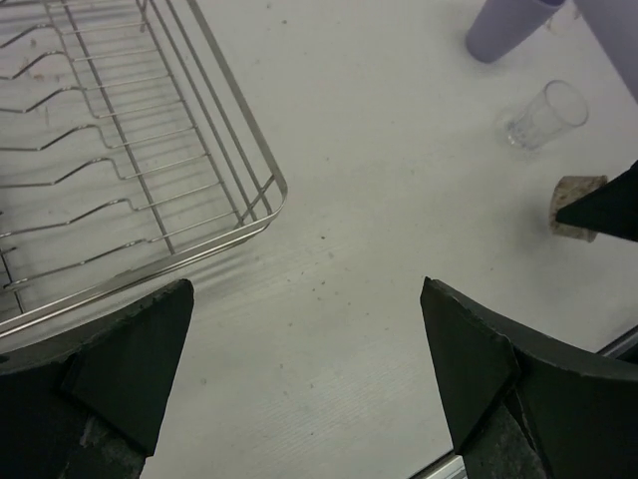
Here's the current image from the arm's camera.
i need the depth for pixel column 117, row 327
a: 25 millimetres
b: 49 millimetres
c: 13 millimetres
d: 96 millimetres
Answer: d
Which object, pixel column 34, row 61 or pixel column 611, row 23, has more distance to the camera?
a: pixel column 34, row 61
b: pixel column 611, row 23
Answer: b
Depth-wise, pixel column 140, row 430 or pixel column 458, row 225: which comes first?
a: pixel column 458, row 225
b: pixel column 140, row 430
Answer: b
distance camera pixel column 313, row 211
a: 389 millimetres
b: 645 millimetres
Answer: a
